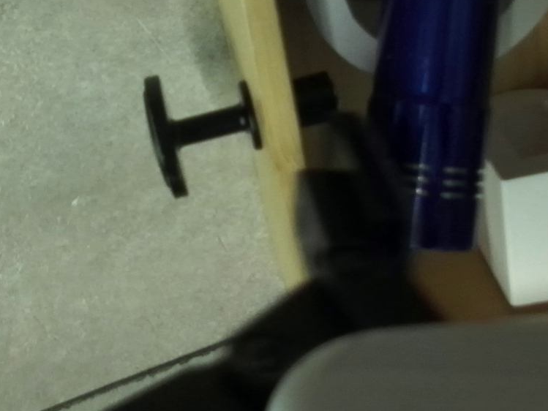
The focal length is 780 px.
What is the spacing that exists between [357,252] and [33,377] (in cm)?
17.7

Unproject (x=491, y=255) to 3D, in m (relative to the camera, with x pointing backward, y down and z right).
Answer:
(-0.229, 0.013, 0.059)

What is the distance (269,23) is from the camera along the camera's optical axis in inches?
5.43

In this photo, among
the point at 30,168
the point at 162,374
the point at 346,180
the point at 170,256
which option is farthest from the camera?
the point at 162,374

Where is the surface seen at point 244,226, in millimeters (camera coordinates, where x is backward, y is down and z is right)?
(-252, 7, -10)

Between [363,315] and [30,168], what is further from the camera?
[30,168]

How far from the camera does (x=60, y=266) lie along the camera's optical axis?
24.3 centimetres

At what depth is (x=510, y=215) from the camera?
0.673 ft

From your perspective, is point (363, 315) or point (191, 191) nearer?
point (363, 315)

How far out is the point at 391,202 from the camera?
12.8 cm

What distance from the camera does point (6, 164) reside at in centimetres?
22.1

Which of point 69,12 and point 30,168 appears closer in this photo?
point 69,12

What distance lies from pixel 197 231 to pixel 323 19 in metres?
0.099

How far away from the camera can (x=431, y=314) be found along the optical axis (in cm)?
10.9

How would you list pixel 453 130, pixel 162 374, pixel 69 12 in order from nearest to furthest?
pixel 453 130
pixel 69 12
pixel 162 374

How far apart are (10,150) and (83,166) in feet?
0.072

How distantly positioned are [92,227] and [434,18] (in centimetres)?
12.8

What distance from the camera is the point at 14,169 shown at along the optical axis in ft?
0.729

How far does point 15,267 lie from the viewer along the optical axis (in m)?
0.239

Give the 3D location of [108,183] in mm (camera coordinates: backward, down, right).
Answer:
(-232, -7, -50)

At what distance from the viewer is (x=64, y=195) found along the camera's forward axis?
23.1 centimetres

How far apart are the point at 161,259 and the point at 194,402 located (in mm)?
150
